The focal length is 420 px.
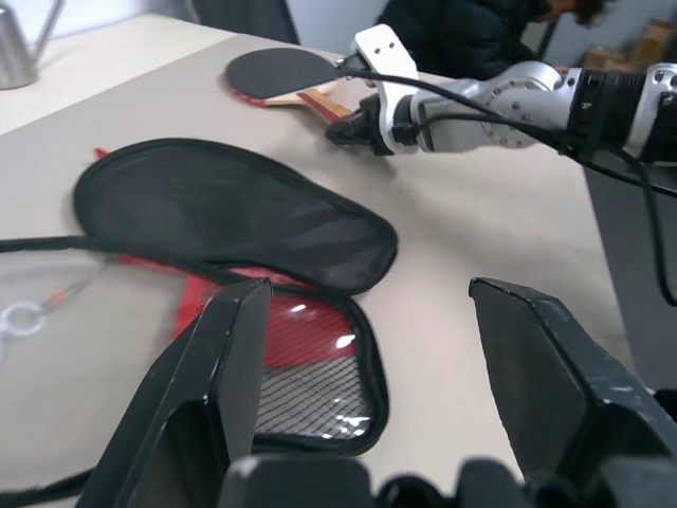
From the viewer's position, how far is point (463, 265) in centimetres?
34.4

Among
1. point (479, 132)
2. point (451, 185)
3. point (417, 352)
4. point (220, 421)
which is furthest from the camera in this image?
point (451, 185)

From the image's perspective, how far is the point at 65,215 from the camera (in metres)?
0.332

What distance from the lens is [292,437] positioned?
211 millimetres

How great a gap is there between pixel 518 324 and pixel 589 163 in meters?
0.291

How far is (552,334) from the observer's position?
0.069 metres

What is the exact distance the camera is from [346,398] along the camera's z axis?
24.0cm

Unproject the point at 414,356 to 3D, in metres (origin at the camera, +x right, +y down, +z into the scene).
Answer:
(0.050, 0.065, 0.270)

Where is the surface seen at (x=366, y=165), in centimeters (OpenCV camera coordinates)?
(3.1, -9.6, 44.2)

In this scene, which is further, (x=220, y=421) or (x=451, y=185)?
(x=451, y=185)

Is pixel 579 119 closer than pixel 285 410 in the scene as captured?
No

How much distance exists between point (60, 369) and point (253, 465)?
0.236 metres

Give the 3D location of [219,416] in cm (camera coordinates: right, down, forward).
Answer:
(-1.8, 2.4, 6.2)

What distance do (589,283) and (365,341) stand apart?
0.690 feet

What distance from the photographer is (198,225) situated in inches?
12.97

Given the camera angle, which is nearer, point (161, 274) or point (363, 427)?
point (363, 427)

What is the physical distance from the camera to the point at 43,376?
9.07 inches

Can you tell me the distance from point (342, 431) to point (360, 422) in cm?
1.1

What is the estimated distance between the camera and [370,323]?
0.286 meters

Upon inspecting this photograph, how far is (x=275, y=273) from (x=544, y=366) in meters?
0.236

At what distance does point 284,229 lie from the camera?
1.118 ft

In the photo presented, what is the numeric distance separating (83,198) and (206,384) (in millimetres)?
337

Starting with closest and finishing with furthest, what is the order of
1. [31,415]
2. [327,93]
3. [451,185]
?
[31,415]
[451,185]
[327,93]
